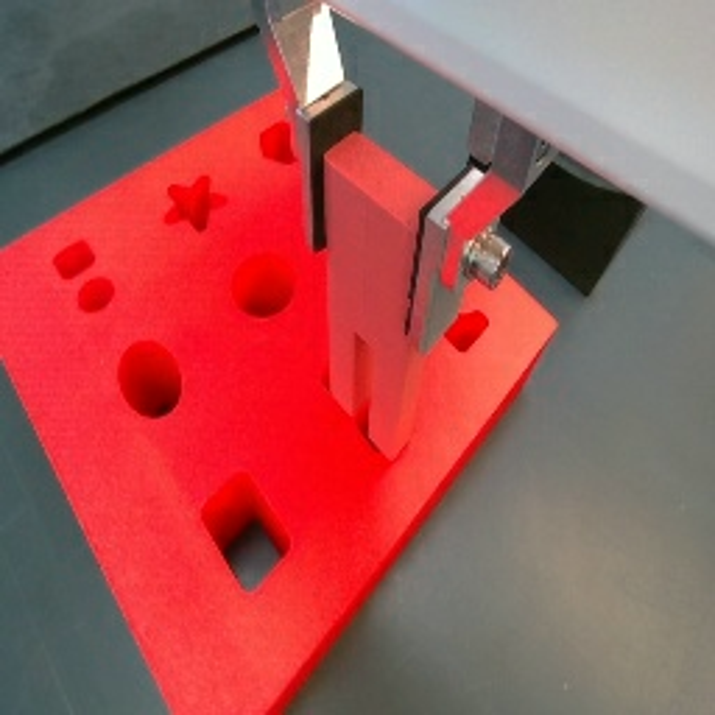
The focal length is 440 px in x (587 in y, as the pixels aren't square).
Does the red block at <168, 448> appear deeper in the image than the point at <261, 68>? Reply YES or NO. NO
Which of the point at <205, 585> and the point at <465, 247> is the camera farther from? point at <205, 585>
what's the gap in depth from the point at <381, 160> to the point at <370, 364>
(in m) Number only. 0.056
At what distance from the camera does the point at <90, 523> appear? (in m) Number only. 0.177
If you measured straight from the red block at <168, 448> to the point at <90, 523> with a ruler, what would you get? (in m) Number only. 0.037
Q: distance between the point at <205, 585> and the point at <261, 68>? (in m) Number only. 0.365
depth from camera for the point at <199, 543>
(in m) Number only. 0.177
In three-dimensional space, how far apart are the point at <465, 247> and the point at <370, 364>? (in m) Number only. 0.083
